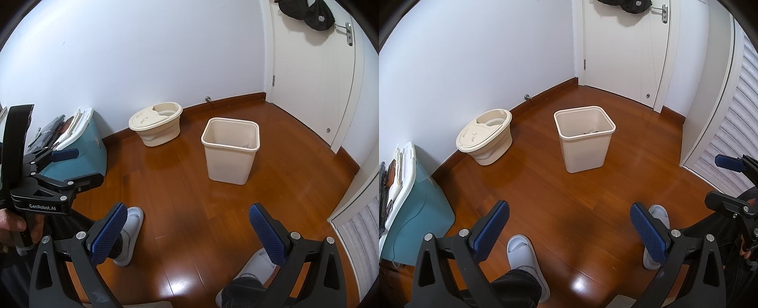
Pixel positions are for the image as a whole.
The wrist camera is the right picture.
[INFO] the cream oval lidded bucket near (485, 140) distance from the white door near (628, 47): 128 cm
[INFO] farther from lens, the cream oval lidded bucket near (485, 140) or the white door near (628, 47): the white door
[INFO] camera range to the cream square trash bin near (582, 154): 63 cm
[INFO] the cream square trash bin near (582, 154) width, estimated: 23 cm
